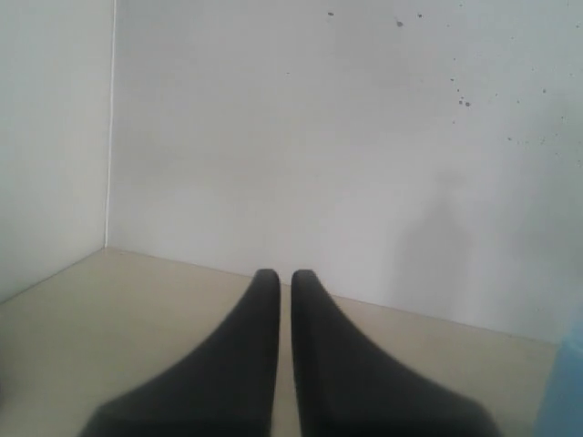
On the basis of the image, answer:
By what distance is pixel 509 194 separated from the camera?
2.098 ft

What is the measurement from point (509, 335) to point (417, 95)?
38.0 cm

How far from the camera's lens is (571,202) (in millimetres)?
623

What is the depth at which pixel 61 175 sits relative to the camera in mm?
637

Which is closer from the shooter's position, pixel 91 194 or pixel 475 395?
pixel 475 395

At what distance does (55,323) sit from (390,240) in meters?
0.47

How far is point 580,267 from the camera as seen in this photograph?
25.03 inches

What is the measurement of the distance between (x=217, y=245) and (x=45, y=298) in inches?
10.03

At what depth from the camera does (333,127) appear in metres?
0.67

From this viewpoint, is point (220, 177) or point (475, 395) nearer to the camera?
point (475, 395)

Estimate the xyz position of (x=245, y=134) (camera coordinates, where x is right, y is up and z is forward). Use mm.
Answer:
(-68, 99, 691)

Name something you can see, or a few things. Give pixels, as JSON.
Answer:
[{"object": "bottle", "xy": [563, 391]}]

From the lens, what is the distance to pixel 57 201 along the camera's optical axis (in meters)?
0.64

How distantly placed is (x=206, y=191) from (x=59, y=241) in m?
0.22

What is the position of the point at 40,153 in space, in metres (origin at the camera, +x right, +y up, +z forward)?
(-0.325, 0.059, 0.590)

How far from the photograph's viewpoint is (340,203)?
2.254 ft

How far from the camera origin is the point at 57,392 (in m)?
0.43
